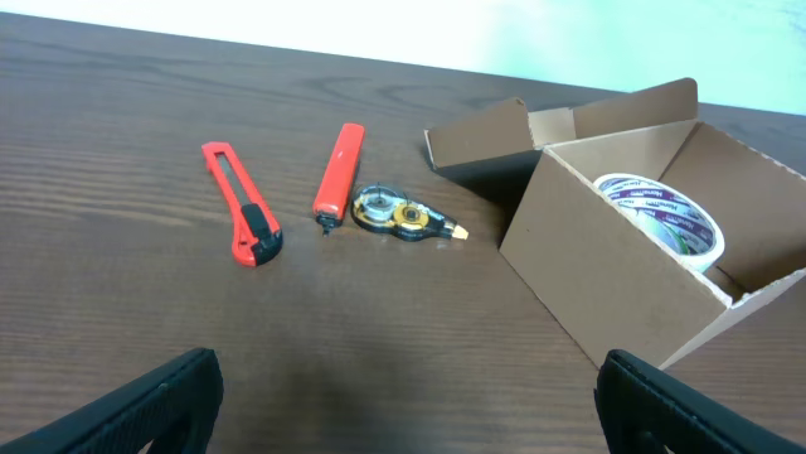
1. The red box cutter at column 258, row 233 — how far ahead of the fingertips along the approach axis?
Approximately 0.186 metres.
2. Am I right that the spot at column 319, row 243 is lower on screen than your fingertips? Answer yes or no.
No.
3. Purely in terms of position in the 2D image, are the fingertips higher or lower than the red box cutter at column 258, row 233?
The fingertips are lower in the 2D image.
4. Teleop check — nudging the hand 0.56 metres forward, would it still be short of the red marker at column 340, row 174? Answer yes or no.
No
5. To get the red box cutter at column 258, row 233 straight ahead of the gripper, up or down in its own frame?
You'd move down.
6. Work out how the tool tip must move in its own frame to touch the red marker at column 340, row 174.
It's 0.051 metres left, 0.030 metres down and 0.231 metres forward.
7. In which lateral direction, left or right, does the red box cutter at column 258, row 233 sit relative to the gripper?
left
